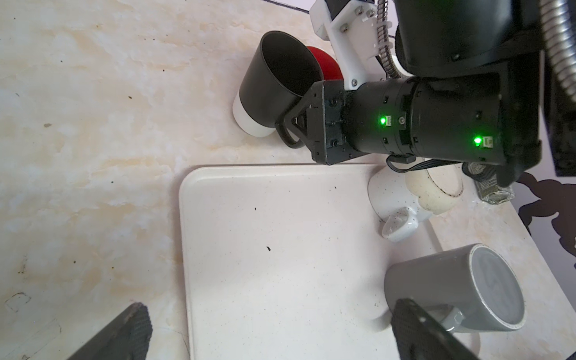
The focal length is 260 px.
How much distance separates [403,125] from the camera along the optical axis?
186 millimetres

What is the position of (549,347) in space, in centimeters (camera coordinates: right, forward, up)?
(41.7, 46.1, -25.1)

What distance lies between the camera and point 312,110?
220mm

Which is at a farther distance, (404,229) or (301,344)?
(404,229)

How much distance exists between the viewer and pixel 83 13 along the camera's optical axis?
32.8 centimetres

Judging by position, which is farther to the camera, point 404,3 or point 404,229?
point 404,229

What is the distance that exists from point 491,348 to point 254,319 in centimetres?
36.2

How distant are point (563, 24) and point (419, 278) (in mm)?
268

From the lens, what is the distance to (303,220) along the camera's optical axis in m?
0.347

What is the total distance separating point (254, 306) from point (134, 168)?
0.191 m

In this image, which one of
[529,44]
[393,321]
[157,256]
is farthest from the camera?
[157,256]

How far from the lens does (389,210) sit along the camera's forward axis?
392mm

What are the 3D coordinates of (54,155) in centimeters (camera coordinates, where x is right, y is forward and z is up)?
(-23.7, 24.8, 2.4)

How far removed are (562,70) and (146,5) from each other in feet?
1.567

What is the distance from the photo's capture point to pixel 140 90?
32.0 cm

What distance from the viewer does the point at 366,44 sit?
0.728 feet

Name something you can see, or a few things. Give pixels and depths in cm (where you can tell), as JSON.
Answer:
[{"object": "counter", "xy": [12, 109], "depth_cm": 24.7}, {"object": "tray", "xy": [277, 271], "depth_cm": 30.2}, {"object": "black mug", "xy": [272, 80]}, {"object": "grey mug", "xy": [450, 291], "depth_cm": 28.6}]

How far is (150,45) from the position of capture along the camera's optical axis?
35.6 centimetres
